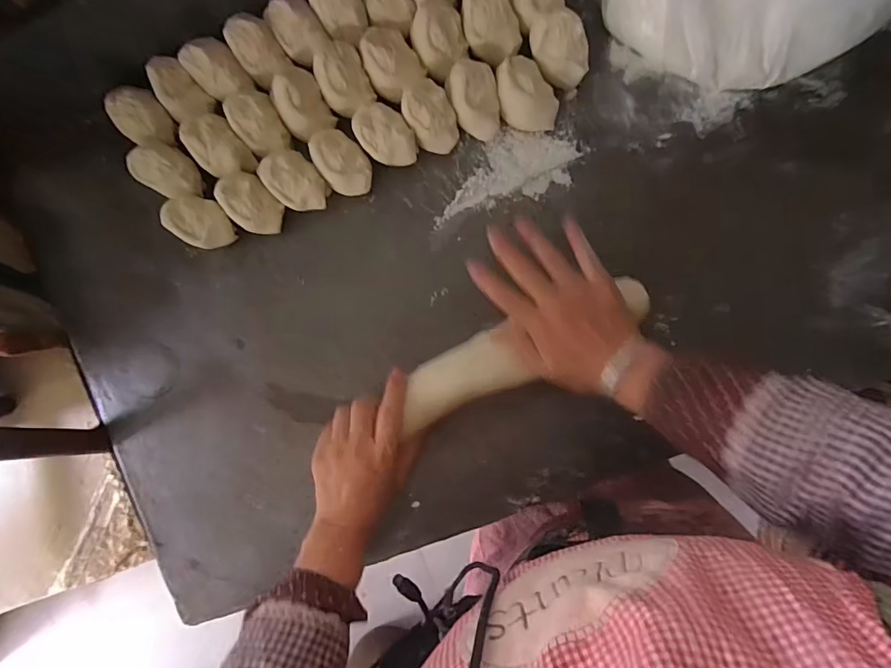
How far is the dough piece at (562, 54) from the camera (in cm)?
45.4
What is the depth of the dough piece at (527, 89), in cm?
46.6
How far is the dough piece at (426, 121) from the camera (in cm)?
46.2
